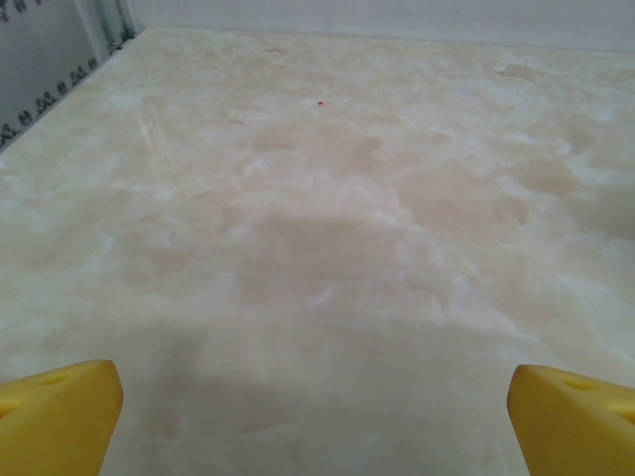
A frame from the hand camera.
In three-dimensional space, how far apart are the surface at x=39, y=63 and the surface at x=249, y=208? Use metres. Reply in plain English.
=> A straight line from the surface at x=39, y=63 to the surface at x=249, y=208 would be 0.307 m long.
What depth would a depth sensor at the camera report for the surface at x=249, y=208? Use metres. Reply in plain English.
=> The depth of the surface at x=249, y=208 is 0.219 m.
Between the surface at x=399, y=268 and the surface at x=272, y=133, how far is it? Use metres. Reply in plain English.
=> As the crow flies, the surface at x=272, y=133 to the surface at x=399, y=268 is 0.138 m.
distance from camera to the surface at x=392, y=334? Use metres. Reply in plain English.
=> The surface at x=392, y=334 sits 0.166 m from the camera.
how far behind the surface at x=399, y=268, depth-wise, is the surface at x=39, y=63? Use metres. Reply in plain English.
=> Relative to the camera, the surface at x=39, y=63 is deeper than the surface at x=399, y=268 by 0.177 m.
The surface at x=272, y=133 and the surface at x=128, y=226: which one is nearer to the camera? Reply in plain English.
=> Between the surface at x=128, y=226 and the surface at x=272, y=133, the nearer to the camera turns out to be the surface at x=128, y=226.
